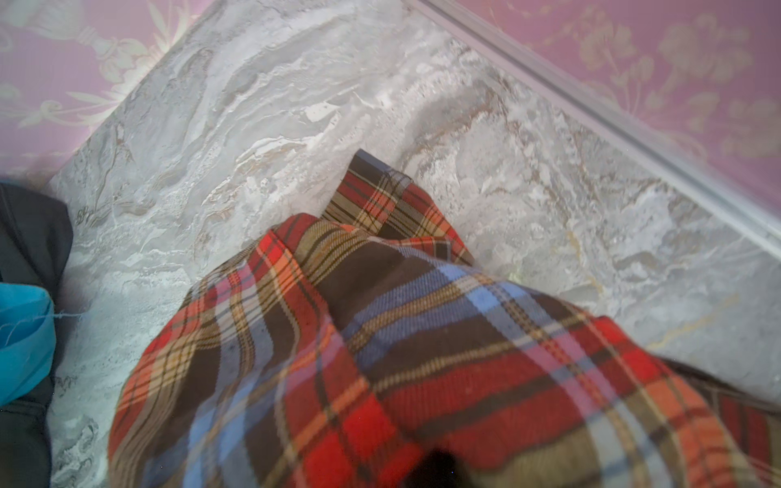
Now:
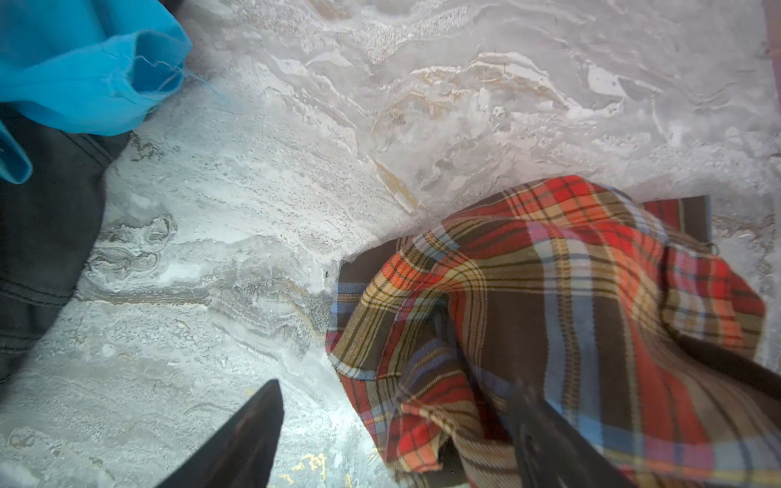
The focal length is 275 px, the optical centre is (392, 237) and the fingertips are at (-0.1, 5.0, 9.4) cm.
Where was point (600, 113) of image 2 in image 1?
[328, 130]
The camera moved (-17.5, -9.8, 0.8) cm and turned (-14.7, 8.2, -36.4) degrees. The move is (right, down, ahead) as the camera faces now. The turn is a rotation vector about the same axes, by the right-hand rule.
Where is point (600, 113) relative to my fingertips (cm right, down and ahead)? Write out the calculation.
In image 1: (328, 130)
Lens distortion: small
With the camera's turn undone = (328, 130) rotated by (14.7, -8.2, 36.4) degrees = (391, 2)
Disparity in x = 391 − 600 = -209 px
Pixels from centre = 391 − 392 = -1 px
Depth = (focal length × move right − pixels from centre × move ahead) / disparity = (275 × (-17.5) − (-1) × 0.8) / (-209) = (-4812.5 − (-0.8)) / (-209) = -4811.7 / (-209) = 23.0 cm
Right of the camera ≈ 17.5 cm
Down from the camera ≈ -9.7 cm
Offset = (right, down, depth) − fingertips = (17.5, -9.7, 23.0) − (-0.1, 5.0, 9.4) = (17.6, -14.7, 13.6) cm
Between the fingers? no
